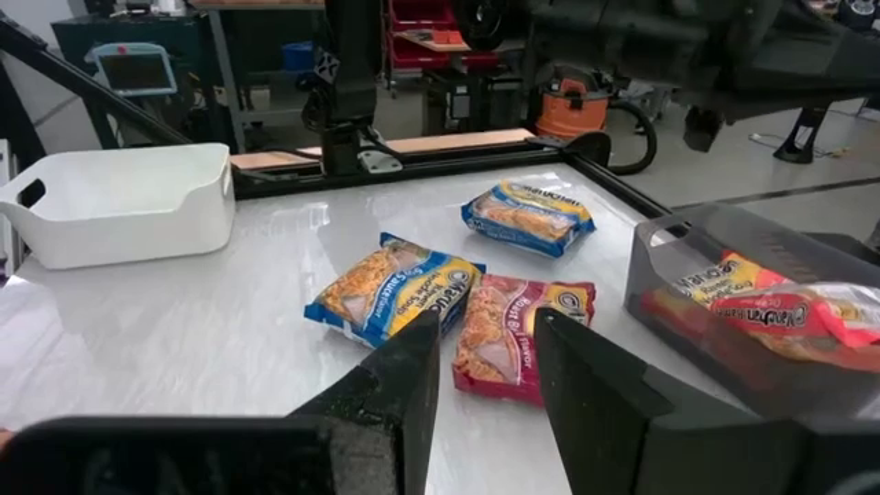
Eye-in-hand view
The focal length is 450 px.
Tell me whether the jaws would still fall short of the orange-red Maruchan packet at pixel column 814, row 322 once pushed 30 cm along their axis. No.
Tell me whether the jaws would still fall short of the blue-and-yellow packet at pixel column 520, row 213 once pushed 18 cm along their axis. Yes.
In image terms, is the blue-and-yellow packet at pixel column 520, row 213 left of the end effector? No.
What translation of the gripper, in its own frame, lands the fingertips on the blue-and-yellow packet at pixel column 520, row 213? Right: 0.078 m, then down: 0.086 m, then forward: 0.399 m.
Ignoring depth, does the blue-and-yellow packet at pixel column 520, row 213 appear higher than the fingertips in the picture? Yes.
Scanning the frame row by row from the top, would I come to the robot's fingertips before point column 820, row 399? Yes.
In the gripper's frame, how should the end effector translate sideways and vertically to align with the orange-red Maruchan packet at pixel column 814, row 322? Right: 0.221 m, then down: 0.083 m.
